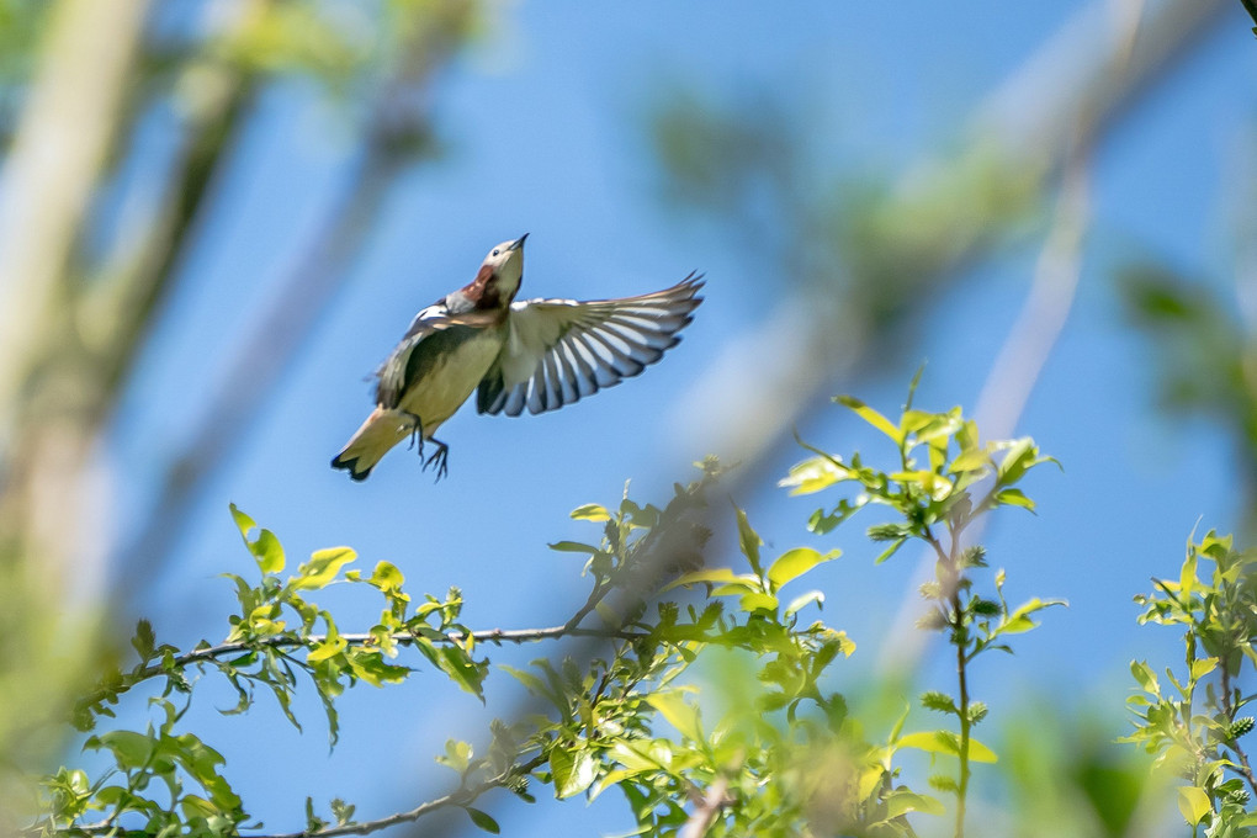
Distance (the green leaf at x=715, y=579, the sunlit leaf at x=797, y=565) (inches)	2
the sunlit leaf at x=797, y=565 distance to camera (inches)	41
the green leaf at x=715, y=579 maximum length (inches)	2
